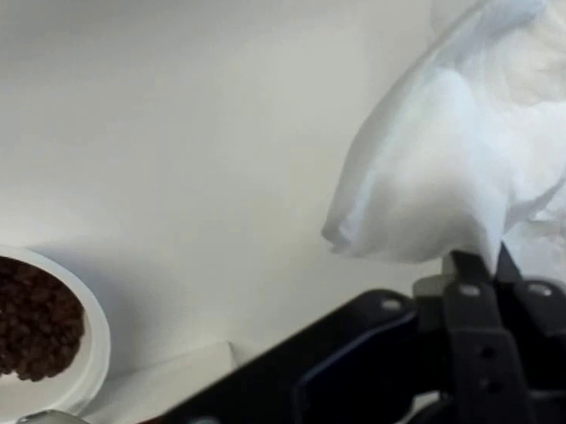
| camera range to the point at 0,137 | 40.3 centimeters |
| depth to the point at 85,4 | 38.1 centimeters |
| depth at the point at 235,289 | 46.9 centimeters |
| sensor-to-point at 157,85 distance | 40.4 centimeters |
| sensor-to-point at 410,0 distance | 41.0 centimeters |
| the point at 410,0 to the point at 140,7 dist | 19.0 centimeters |
